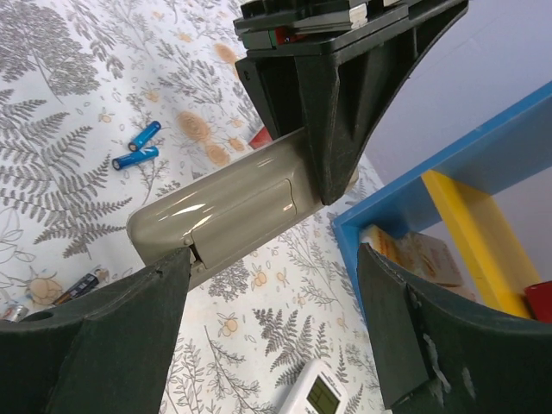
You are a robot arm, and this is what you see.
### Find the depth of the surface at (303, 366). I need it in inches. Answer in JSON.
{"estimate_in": 12.1}

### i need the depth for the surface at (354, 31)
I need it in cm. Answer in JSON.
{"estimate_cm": 12.7}

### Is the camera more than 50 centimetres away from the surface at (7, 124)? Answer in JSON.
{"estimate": false}

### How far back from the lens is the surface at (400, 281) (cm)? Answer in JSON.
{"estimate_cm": 10.1}

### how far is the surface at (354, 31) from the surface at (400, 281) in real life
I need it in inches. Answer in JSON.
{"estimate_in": 3.7}

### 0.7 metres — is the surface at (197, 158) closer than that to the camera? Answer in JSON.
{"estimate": true}

